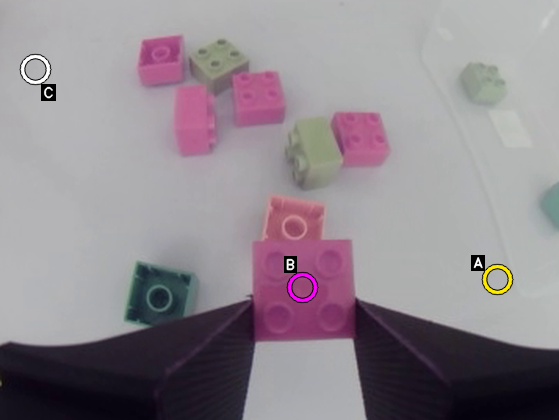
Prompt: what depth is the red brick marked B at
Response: approximately 0.10 m

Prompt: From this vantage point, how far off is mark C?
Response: approximately 0.24 m

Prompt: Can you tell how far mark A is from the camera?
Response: approximately 0.21 m

